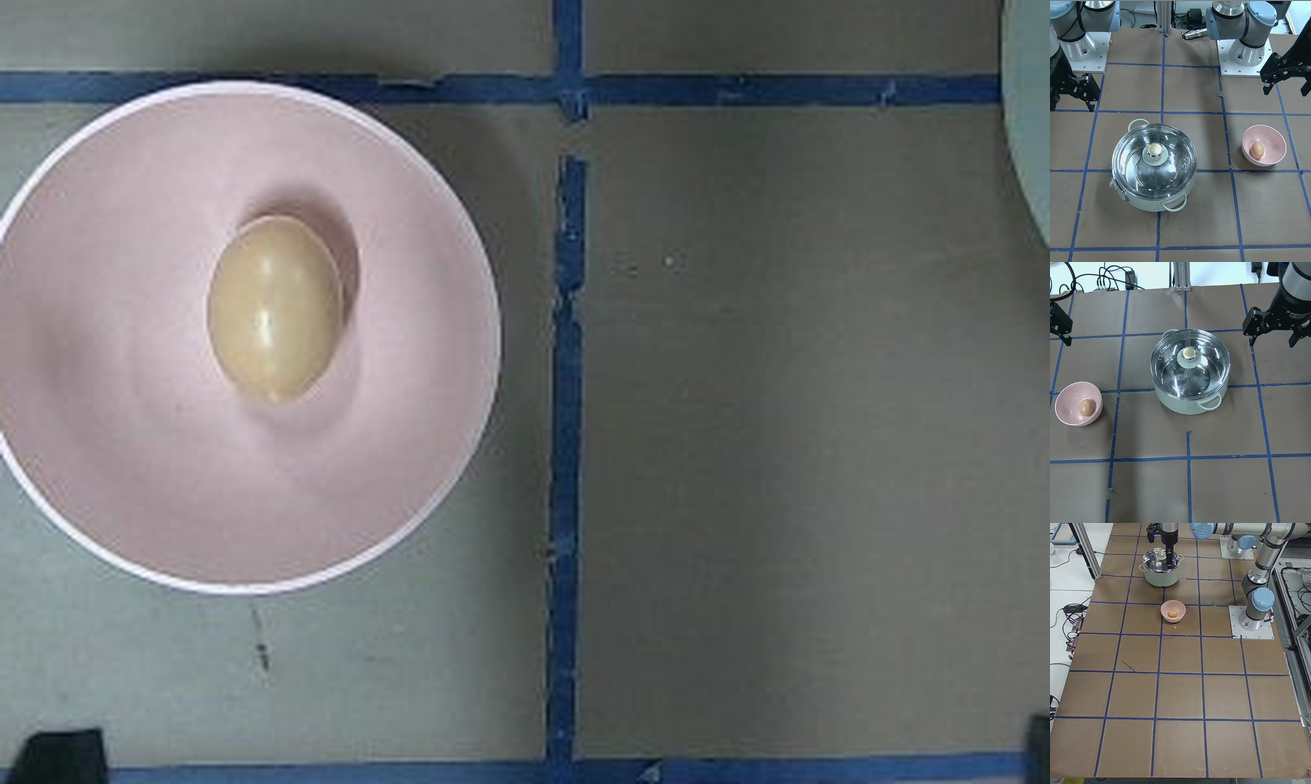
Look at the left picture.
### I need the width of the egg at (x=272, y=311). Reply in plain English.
4 cm wide.

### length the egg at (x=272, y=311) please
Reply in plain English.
About 6 cm.

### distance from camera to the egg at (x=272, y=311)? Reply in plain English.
Depth: 46 cm.

